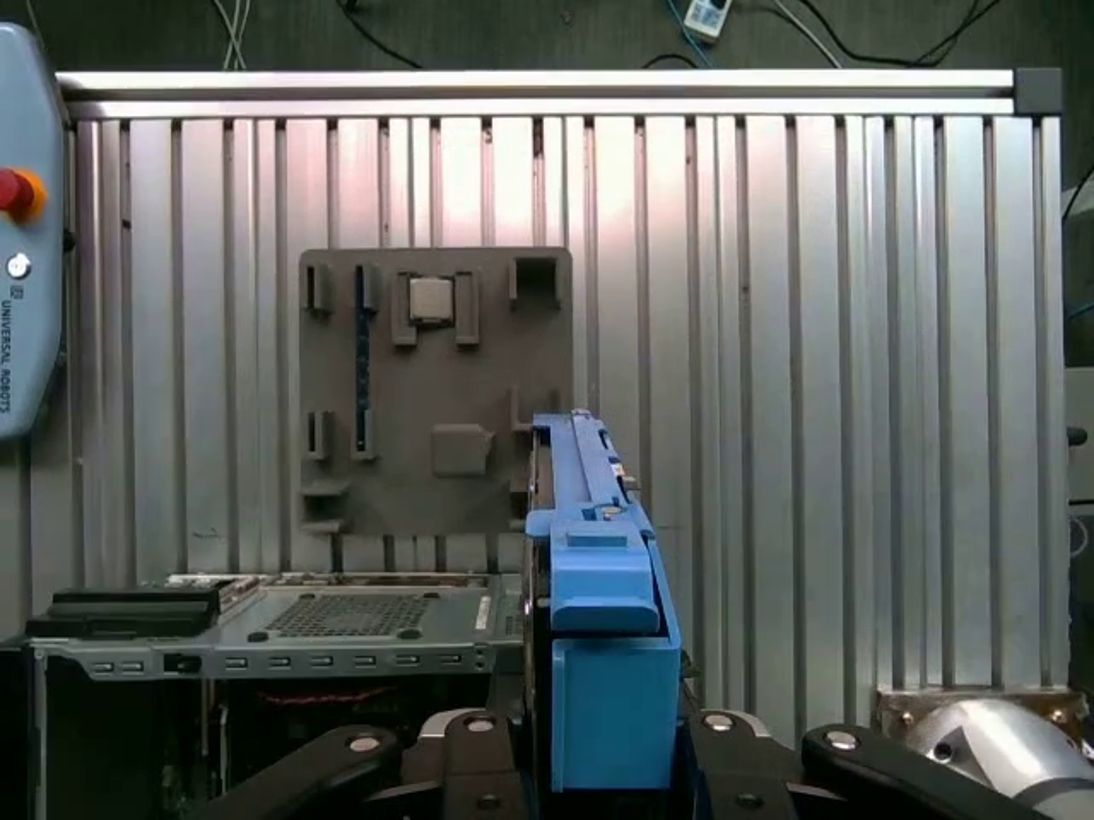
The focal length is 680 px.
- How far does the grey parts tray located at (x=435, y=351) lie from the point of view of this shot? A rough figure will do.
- 52 cm.
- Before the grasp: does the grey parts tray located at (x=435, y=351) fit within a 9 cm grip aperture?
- No.
